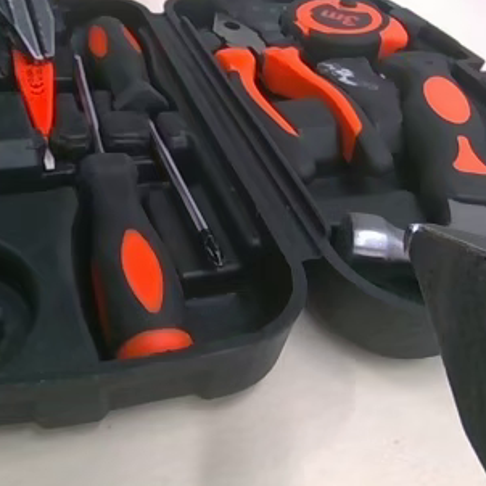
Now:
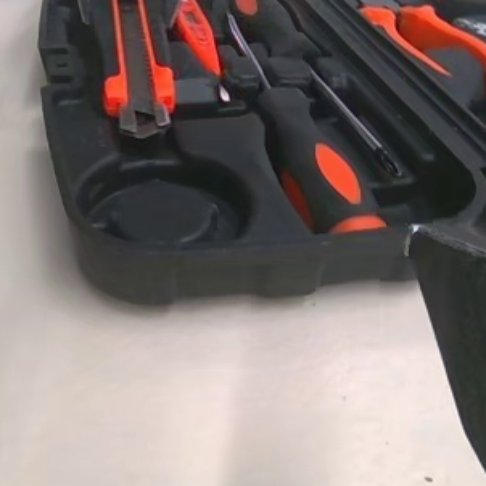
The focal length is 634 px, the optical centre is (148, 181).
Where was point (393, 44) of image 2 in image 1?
[240, 98]
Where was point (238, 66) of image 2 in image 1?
[69, 124]
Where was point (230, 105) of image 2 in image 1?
[55, 170]
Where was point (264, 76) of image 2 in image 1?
[98, 134]
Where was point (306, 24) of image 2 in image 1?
[158, 69]
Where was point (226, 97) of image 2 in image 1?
[49, 161]
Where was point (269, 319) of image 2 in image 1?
[46, 454]
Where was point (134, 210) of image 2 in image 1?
out of view
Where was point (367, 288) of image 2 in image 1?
[169, 407]
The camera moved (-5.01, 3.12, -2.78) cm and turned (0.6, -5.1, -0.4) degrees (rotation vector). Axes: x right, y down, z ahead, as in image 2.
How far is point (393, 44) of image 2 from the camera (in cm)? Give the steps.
Same point in image 1: (240, 98)
Lens distortion: small
Without the rotation = (240, 98) rotated by (-0.6, 5.1, 0.4) degrees = (299, 104)
Disparity in x = 299 − 393 = -94 px
Pixels from centre = 299 − 148 = 151 px
Depth = (focal length × move right − pixels from centre × move ahead) ÷ disparity = (634 × (-5.01) − 151 × (-2.78)) ÷ (-94) = (-3176.34 − (-419.78)) ÷ (-94) = -2756.56 ÷ (-94) = 29.3 cm
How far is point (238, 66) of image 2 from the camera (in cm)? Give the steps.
Same point in image 1: (69, 124)
Lens distortion: small
Without the rotation = (69, 124) rotated by (-0.6, 5.1, 0.4) degrees = (126, 131)
Disparity in x = 126 − 238 = -112 px
Pixels from centre = 126 − 148 = -22 px
Depth = (focal length × move right − pixels from centre × move ahead) ÷ disparity = (634 × (-5.01) − (-22) × (-2.78)) ÷ (-112) = (-3176.34 − 61.16) ÷ (-112) = -3237.5 ÷ (-112) = 28.9 cm
